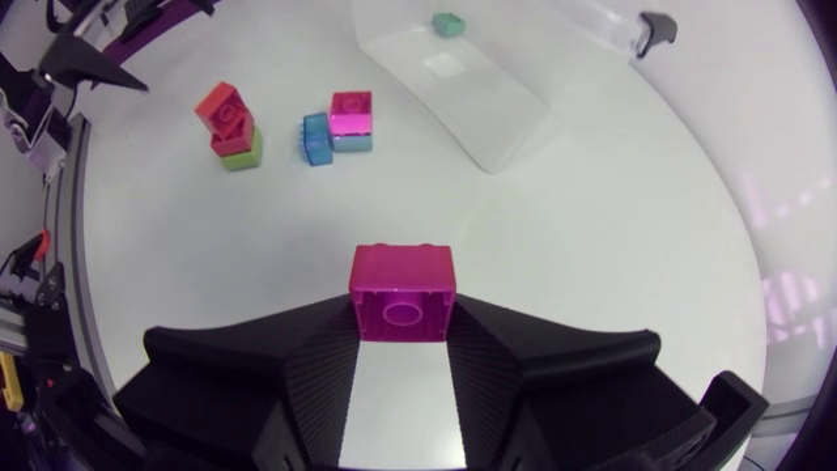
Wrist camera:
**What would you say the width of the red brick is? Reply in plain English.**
I'd estimate 3.3cm.

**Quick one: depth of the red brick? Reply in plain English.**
It's roughly 8.9cm from the lens.

